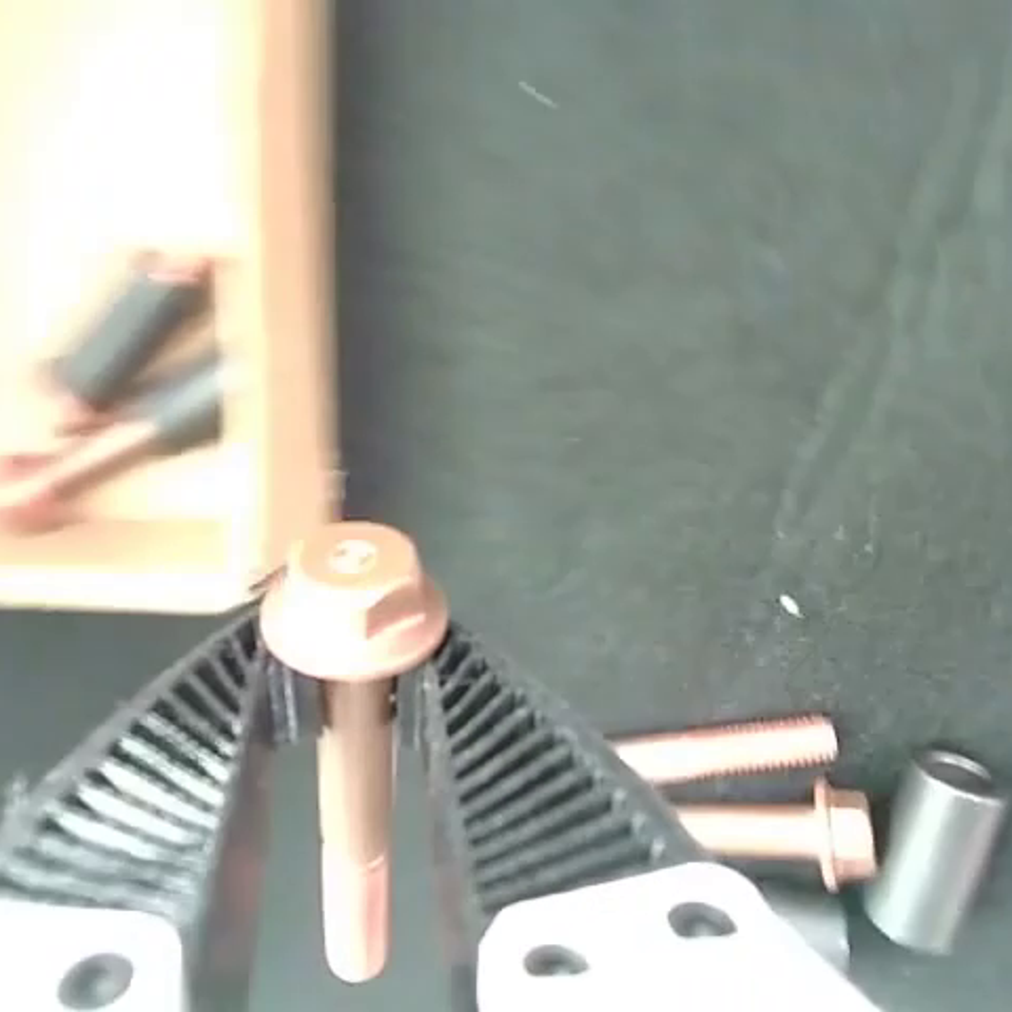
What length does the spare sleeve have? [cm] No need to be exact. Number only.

4

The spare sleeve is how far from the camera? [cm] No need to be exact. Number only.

19

